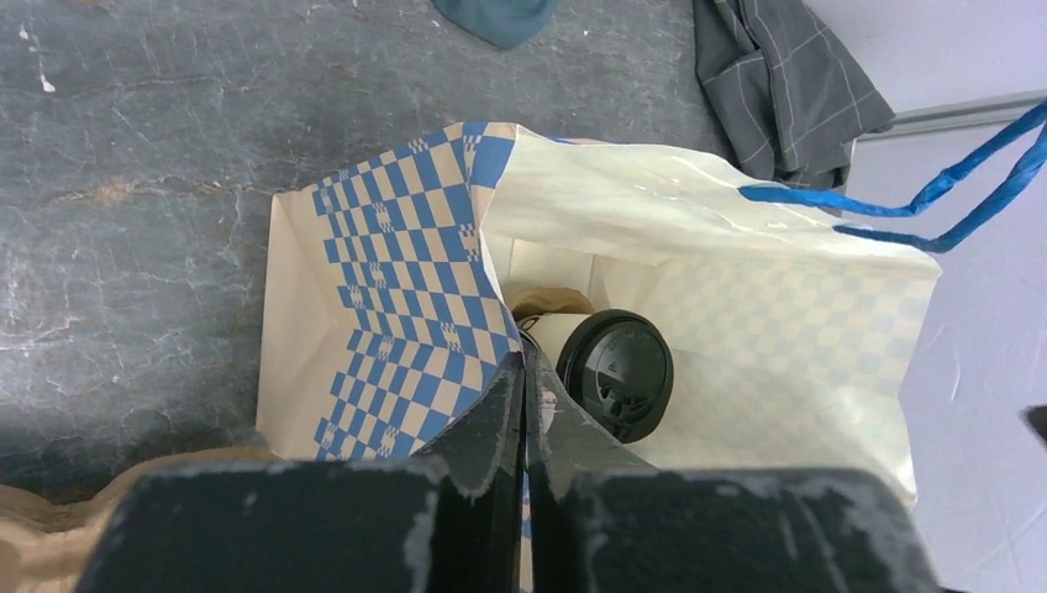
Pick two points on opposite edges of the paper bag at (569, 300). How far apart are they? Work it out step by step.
True size ~ 37.4 cm
Opposite edges: (267, 282), (920, 322)
Size in the image = sqrt((920 - 267)**2 + (322 - 282)**2) = 654 px
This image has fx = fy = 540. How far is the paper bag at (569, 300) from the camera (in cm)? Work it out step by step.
Distance from the camera = focal length * true size / size in the image = 540 * 37.4 / 654 = 30.9 cm
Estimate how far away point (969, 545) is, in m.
0.645
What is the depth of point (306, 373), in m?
0.318
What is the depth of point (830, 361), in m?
0.302
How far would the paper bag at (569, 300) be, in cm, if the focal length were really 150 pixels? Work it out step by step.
Distance from the camera = focal length * true size / size in the image = 150 * 37.4 / 654 = 8.6 cm
